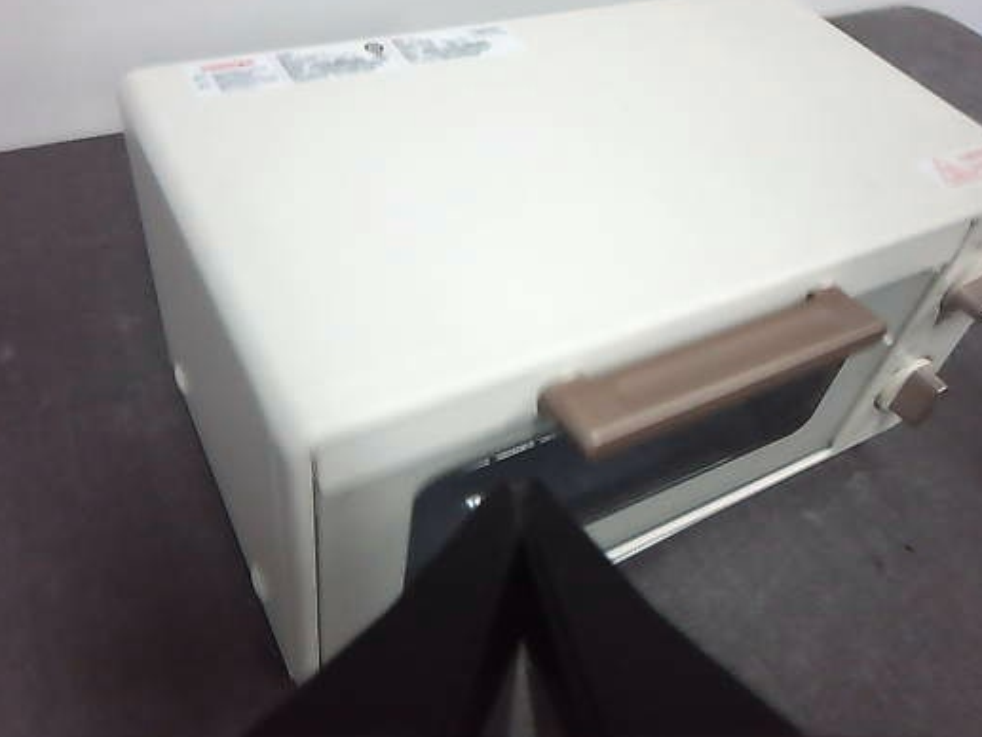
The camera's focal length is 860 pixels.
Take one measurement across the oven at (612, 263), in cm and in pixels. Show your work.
Physical span ≈ 27.1 cm
Edges: (522, 20), (708, 518)
Span in pixels = √((708 − 522)² + (518 − 20)²) = 532 px
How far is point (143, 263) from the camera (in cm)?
56.6
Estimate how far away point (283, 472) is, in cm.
25.0
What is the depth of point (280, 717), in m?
0.071
